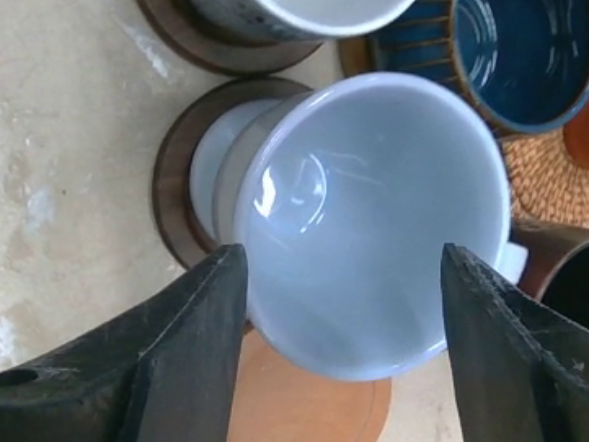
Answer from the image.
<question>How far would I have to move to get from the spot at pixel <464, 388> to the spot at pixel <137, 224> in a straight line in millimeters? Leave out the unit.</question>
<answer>163</answer>
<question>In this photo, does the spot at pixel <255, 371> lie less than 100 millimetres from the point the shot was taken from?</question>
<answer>No</answer>
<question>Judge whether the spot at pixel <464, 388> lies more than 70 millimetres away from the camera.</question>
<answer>Yes</answer>
